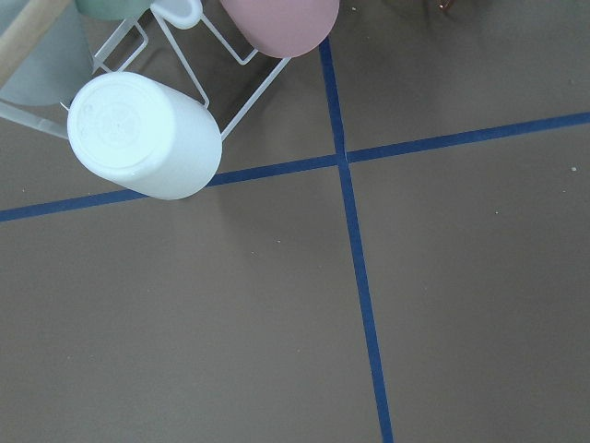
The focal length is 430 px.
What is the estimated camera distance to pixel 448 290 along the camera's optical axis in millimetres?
379

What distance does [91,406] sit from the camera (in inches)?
15.49

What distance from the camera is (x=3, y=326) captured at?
1.291 ft

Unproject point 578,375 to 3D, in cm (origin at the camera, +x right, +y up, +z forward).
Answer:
(25.2, -13.5, 37.7)

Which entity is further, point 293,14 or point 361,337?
point 361,337

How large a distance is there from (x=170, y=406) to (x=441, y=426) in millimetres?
246

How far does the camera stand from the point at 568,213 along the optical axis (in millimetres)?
373

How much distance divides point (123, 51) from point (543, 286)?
0.43 meters

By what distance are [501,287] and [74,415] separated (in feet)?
1.33

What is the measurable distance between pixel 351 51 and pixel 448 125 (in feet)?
0.35

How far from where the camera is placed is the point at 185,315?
15.25 inches

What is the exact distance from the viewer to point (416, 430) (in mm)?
384

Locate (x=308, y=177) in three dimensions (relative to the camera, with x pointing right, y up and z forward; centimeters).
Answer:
(1.2, 4.0, 37.9)

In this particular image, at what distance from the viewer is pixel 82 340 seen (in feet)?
1.28

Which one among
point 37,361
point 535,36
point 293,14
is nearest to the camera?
point 293,14

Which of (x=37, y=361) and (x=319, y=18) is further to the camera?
(x=37, y=361)

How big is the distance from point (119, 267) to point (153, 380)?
108 millimetres

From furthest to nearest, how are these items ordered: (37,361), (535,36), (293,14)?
(37,361) > (535,36) > (293,14)

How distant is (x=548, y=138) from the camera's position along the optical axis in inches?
14.61

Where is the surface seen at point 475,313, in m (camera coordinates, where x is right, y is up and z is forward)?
(0.159, -0.080, 0.378)

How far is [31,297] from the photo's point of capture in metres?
0.39

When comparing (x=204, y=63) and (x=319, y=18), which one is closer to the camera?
(x=319, y=18)

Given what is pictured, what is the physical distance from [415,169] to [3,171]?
1.221ft
